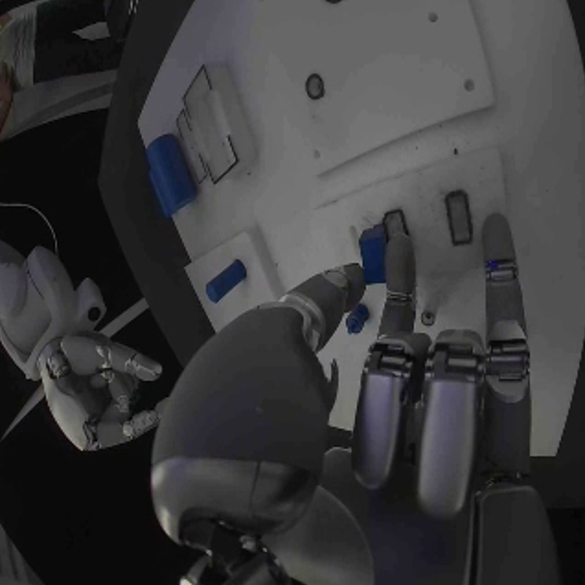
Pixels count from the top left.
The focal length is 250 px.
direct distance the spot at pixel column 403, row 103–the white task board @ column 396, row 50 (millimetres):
22
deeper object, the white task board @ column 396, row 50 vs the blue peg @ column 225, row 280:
blue peg
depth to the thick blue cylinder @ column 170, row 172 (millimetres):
228
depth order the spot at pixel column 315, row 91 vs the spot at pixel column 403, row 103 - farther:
spot at pixel column 315, row 91
